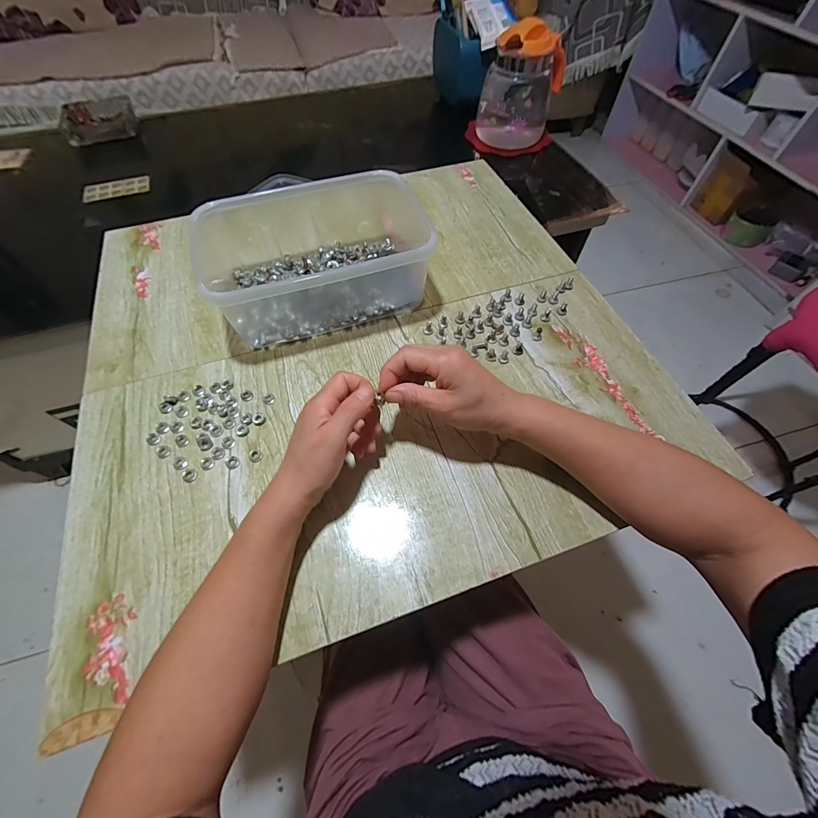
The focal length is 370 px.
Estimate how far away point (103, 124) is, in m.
0.851
